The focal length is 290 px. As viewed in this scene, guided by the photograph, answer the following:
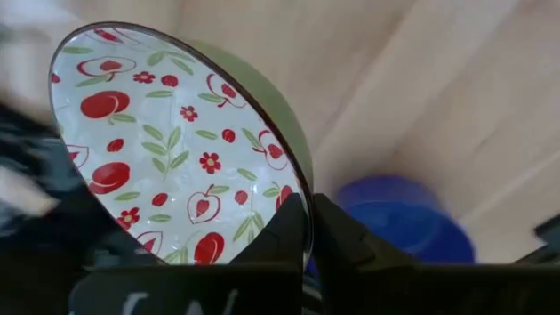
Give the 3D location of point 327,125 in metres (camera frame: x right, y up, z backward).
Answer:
(0.036, 0.024, -0.218)

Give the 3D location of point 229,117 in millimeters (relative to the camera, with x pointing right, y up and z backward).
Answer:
(-24, 19, -136)

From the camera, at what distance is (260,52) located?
200mm

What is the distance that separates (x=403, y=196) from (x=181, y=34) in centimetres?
19.3

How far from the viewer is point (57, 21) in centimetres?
22.3

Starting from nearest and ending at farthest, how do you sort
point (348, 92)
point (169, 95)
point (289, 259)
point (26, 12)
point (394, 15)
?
point (289, 259) < point (169, 95) < point (394, 15) < point (348, 92) < point (26, 12)

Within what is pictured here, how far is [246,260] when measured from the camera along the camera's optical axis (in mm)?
61

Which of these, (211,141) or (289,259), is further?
(211,141)

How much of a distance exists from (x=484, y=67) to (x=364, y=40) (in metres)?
0.07

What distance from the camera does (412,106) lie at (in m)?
0.20

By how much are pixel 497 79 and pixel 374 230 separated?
0.441ft

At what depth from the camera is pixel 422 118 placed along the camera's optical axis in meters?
0.20

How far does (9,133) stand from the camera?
281 millimetres

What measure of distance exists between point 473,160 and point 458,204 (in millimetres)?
42

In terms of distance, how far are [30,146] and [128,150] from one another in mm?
212

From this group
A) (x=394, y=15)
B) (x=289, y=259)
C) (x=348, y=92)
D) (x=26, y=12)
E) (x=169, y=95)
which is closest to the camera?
(x=289, y=259)

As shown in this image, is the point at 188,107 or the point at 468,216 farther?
the point at 468,216

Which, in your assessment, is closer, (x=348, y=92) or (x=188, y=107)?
(x=188, y=107)

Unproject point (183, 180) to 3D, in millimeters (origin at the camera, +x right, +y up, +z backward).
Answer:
(-51, -12, -153)

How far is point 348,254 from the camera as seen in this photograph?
62 mm

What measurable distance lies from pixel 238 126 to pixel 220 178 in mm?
30

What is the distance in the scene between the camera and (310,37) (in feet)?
0.61

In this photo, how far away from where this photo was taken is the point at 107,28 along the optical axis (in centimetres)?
10.7
